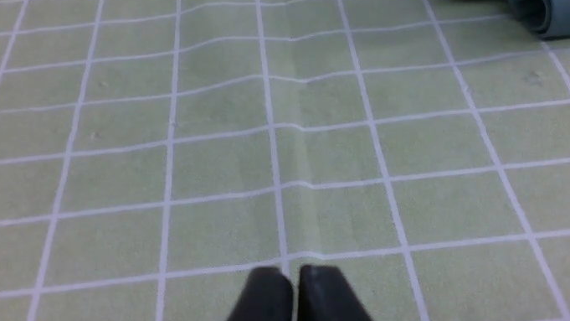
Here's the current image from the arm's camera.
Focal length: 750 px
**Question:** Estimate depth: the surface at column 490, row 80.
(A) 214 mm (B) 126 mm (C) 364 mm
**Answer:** C

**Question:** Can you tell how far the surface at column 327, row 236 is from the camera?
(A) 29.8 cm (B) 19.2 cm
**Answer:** A

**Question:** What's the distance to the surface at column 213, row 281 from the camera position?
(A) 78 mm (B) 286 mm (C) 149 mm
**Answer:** B

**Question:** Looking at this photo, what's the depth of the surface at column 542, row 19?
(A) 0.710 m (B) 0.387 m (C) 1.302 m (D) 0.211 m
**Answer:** B

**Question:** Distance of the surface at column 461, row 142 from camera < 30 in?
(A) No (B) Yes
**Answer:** B

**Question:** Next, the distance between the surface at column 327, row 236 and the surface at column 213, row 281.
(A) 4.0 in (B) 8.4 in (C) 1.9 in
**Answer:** C

